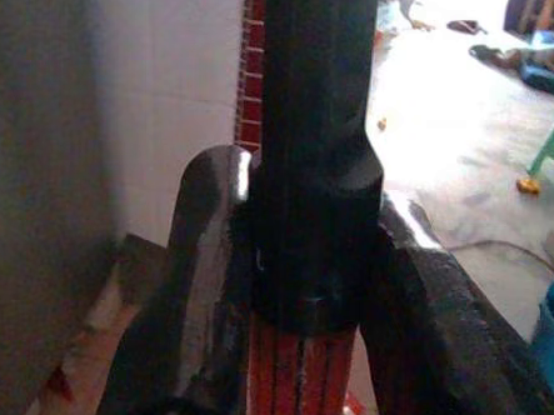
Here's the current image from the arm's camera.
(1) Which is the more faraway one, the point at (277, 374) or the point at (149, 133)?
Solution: point at (149, 133)
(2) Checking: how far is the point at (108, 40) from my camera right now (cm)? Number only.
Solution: 102.0
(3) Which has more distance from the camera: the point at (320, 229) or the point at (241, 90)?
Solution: point at (241, 90)
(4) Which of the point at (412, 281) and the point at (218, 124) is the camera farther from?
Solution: point at (218, 124)
